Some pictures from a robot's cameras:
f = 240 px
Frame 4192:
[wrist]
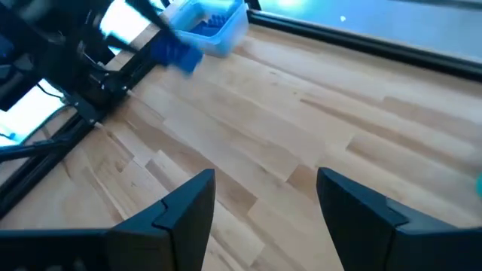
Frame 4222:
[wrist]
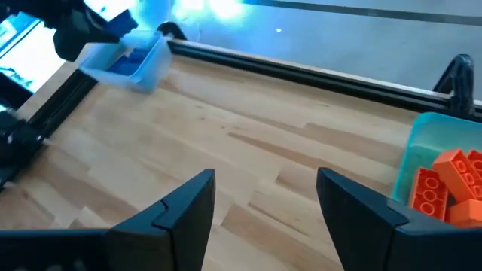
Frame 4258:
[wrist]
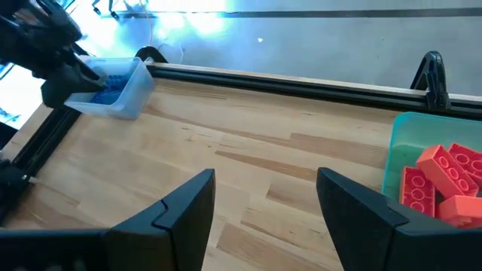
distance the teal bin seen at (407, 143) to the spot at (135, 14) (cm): 314.6
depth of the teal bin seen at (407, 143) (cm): 33.9
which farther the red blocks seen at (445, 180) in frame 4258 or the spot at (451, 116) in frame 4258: spot at (451, 116) in frame 4258
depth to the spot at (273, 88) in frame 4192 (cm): 46.7
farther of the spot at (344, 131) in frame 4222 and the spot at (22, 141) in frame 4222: spot at (22, 141) in frame 4222
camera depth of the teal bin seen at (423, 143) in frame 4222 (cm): 33.5
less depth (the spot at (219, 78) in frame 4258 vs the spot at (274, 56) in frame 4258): spot at (219, 78) in frame 4258
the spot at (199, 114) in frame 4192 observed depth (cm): 49.8
